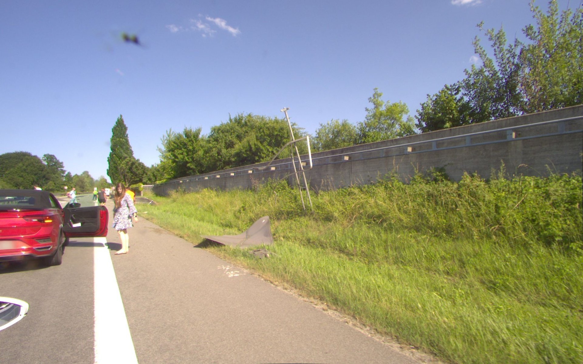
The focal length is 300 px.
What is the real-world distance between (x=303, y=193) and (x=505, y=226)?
23.6 feet

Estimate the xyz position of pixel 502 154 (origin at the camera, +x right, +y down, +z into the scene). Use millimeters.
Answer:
(4720, -704, 6673)

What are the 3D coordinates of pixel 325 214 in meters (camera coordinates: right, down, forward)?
(1.05, 0.81, 9.49)

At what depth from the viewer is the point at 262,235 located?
969 cm

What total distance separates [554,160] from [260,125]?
1540 centimetres

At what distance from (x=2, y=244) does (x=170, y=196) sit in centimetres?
2758

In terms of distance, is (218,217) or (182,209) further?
(182,209)

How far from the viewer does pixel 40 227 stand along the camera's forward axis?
556 centimetres

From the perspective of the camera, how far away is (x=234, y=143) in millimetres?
22764

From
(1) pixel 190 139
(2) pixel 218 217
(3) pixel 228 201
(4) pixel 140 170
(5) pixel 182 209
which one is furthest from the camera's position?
(4) pixel 140 170

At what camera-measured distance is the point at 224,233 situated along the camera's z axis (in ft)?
35.4

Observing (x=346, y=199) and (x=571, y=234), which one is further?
(x=346, y=199)

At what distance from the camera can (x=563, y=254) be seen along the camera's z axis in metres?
4.64

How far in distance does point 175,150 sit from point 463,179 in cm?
2697

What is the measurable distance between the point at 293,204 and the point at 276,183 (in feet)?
7.43

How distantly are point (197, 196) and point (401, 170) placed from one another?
55.6ft

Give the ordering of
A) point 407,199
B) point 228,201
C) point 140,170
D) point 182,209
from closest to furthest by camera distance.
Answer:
point 407,199
point 228,201
point 182,209
point 140,170

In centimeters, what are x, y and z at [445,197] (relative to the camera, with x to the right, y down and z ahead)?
(352, 21, 685)

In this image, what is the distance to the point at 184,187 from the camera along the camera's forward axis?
28.8 meters

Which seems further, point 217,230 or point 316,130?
point 316,130

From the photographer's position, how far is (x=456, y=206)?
6.42 m

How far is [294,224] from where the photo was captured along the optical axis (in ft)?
32.6

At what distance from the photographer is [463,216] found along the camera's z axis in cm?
618
